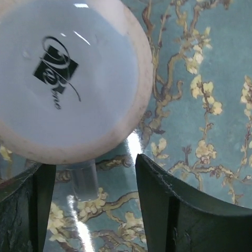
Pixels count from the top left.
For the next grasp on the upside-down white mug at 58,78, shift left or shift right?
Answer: left
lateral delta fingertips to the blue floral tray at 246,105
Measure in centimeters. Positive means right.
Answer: +12.4
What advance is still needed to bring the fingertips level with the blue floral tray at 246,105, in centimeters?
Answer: 5.3
